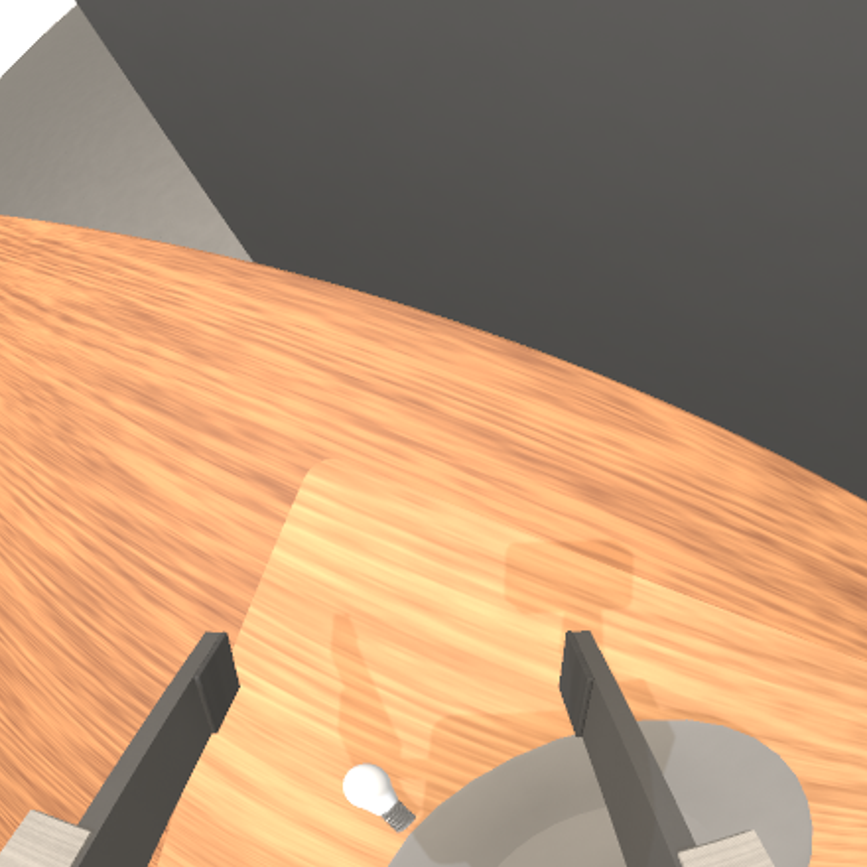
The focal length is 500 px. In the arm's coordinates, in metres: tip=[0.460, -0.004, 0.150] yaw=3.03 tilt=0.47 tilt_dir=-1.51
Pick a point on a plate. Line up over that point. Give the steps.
Plate: pixel (562, 842)
Where the gripper would land: (424, 631)
Gap right in the picture: about 0.062 m
Gap up in the picture: about -0.105 m
Picture right, in the arm's axes = (cos(yaw), sin(yaw)) = (cos(3.03), sin(3.03)) = (-0.994, 0.111)
Picture up, in the arm's axes = (-sin(yaw), cos(yaw)) = (-0.111, -0.994)
Move = gap right * picture right + gap up * picture up = 0.062 * (-0.994, 0.111) + (-0.105) * (-0.111, -0.994) = (-0.050, 0.111) m
Target = tip + move = (0.460, -0.004) + (-0.050, 0.111) = (0.410, 0.107) m
Distance to move = sqrt((-0.050)^2 + 0.111^2) = 0.122 m
Lined up before moving (within 0.02 m)? 0.122 >= 0.02, so no
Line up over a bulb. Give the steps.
Bulb: pixel (377, 795)
Where the gripper would land: (424, 631)
Gap right in the picture: about -0.018 m
Gap up in the picture: about -0.070 m
Picture right, in the arm's axes = (cos(yaw), sin(yaw)) = (cos(3.03), sin(3.03)) = (-0.994, 0.111)
Picture up, in the arm's axes = (-sin(yaw), cos(yaw)) = (-0.111, -0.994)
Move = gap right * picture right + gap up * picture up = -0.018 * (-0.994, 0.111) + (-0.070) * (-0.111, -0.994) = (0.026, 0.068) m
Target = tip + move = (0.460, -0.004) + (0.026, 0.068) = (0.486, 0.064) m
Distance to move = sqrt(0.026^2 + 0.068^2) = 0.073 m
Lined up before moving (within 0.02 m)? 0.073 >= 0.02, so no
